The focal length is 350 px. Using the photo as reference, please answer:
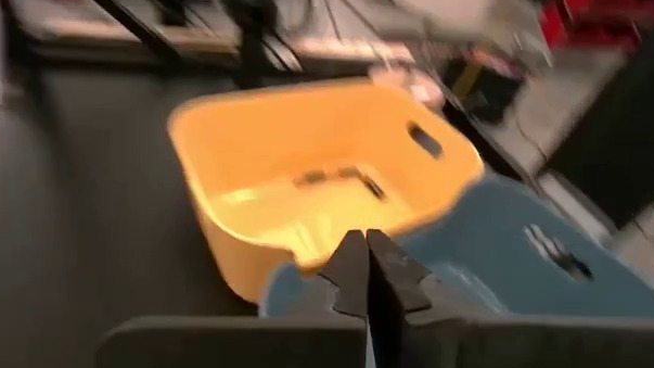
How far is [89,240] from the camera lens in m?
0.346

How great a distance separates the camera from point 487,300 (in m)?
0.359

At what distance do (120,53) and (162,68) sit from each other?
0.269 ft

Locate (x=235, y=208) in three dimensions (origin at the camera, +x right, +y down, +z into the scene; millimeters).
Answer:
(-102, 28, 392)

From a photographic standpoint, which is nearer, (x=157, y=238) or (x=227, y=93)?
(x=157, y=238)

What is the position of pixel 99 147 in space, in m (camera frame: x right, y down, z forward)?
(-0.289, -0.047, 0.441)

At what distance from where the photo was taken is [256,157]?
39.6 cm

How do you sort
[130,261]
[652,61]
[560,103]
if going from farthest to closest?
[560,103], [652,61], [130,261]

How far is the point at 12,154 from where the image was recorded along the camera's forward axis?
0.404m

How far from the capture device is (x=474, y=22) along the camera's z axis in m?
0.498

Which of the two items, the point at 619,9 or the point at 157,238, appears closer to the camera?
the point at 157,238

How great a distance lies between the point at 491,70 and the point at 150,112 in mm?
2082

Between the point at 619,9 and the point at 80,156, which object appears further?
the point at 619,9

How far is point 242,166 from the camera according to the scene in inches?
15.40

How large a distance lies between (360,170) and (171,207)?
237 mm

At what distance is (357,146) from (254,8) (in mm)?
307

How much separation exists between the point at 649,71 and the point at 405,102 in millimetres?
906

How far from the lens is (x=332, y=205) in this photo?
0.425 m

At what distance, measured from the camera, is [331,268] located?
3.03 inches

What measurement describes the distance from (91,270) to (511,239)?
40.6cm

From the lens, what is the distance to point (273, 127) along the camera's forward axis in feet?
1.281

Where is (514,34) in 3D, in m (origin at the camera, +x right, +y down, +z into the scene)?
(1.828, -1.457, 3.400)

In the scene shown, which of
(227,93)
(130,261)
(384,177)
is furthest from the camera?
(227,93)
